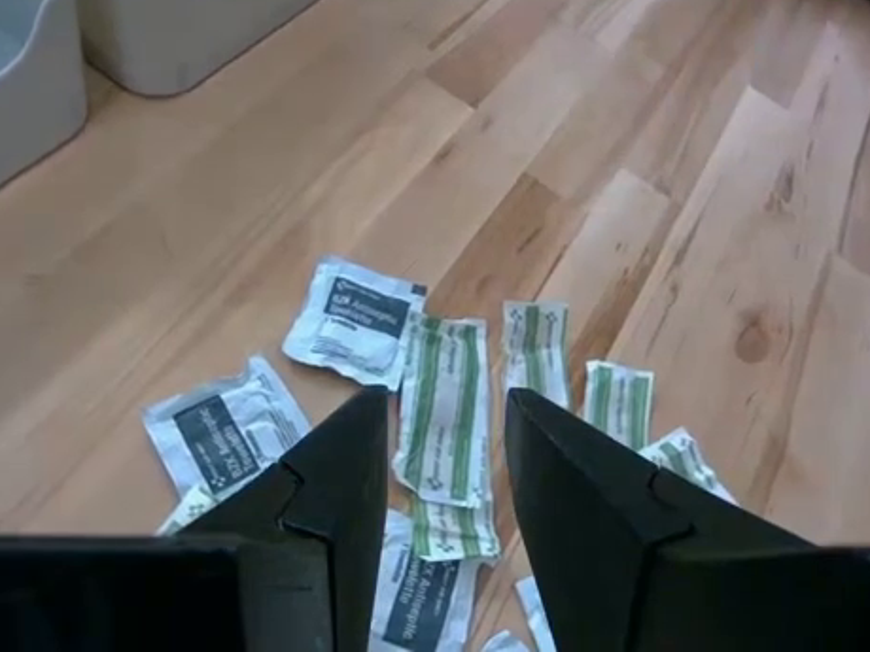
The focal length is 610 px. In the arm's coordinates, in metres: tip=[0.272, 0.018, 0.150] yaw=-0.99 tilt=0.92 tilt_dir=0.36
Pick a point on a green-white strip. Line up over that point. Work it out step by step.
Green-white strip: at (441, 426)
Where the gripper would land: (316, 561)
Gap right in the picture: about 0.049 m
Gap up in the picture: about 0.055 m
Picture right, in the arm's axes = (cos(yaw), sin(yaw)) = (cos(-0.99), sin(-0.99)) = (0.549, -0.836)
Picture up, in the arm's axes = (-sin(yaw), cos(yaw)) = (0.836, 0.549)
Move = gap right * picture right + gap up * picture up = 0.049 * (0.549, -0.836) + 0.055 * (0.836, 0.549) = (0.073, -0.011) m
Target = tip + move = (0.272, 0.018) + (0.073, -0.011) = (0.345, 0.007) m
Distance to move = sqrt(0.073^2 + (-0.011)^2) = 0.074 m
Lined up already (within 0.02 m)? 0.074 >= 0.02, so no
